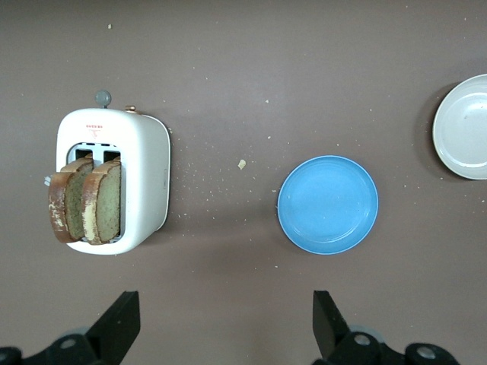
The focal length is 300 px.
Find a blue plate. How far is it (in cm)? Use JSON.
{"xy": [328, 204], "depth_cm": 59.5}
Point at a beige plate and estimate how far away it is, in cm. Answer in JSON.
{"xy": [463, 126], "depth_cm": 55.7}
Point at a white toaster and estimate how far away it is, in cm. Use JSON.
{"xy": [145, 176], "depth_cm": 45.0}
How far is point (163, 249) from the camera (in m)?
0.61
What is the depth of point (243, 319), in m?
0.63
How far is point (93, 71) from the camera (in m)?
0.56
